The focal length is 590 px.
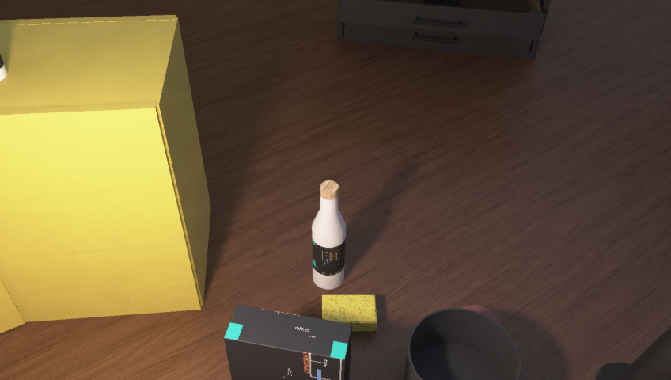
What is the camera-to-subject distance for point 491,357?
97.7 centimetres

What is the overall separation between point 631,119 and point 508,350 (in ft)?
2.947

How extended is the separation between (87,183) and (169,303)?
29.6 centimetres

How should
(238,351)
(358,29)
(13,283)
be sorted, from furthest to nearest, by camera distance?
(358,29) > (13,283) > (238,351)

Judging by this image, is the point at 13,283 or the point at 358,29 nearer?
the point at 13,283

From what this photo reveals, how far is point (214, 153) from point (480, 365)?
77.4 cm

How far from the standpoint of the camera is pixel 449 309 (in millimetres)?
952

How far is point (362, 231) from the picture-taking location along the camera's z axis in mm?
1211

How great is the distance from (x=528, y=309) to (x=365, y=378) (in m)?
0.333

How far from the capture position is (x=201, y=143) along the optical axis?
1423 millimetres

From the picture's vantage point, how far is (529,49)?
1.765m

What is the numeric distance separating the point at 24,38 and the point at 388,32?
109.6cm

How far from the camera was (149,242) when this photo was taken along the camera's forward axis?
3.061 feet

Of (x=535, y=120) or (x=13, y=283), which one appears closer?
(x=13, y=283)

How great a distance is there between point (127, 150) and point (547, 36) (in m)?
1.498

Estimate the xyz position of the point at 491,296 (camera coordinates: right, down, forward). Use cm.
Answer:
(29.1, 19.8, 109.1)

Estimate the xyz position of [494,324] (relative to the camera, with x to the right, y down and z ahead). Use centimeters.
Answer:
(25.5, 21.6, 93.6)

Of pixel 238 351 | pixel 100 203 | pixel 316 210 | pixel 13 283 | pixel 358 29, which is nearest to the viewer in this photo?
pixel 238 351

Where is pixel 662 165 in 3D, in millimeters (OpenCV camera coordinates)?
(775, -57, 1387)

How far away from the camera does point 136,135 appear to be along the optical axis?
2.607ft

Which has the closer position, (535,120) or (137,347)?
(137,347)

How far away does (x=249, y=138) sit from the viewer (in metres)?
1.443

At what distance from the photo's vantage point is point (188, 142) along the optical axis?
100.6 centimetres
